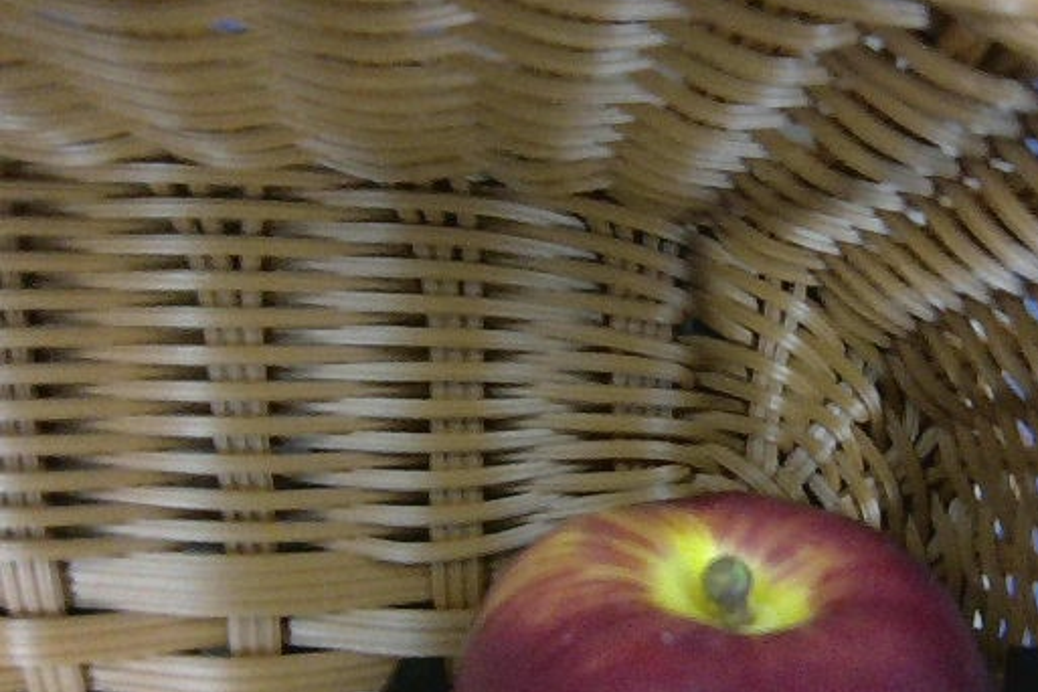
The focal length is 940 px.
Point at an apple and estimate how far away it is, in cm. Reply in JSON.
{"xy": [709, 658], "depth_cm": 11.7}
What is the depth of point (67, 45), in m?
0.11
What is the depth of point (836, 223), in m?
0.14
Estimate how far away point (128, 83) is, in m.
0.12
